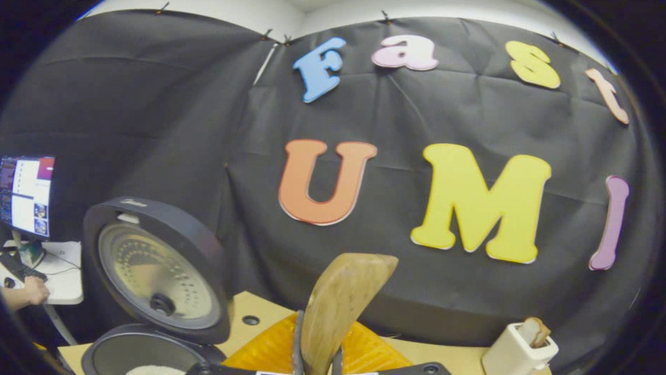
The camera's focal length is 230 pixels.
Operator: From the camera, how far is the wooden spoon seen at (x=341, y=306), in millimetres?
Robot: ~82 millimetres.
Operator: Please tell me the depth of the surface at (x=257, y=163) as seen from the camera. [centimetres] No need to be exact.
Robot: ~86 centimetres.
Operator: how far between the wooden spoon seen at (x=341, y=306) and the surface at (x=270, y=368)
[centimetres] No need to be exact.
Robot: ~4 centimetres.
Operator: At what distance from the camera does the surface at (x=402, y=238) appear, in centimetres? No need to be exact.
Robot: ~60 centimetres.
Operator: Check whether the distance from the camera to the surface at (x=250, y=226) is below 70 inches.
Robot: Yes.
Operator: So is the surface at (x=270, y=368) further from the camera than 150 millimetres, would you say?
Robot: No.
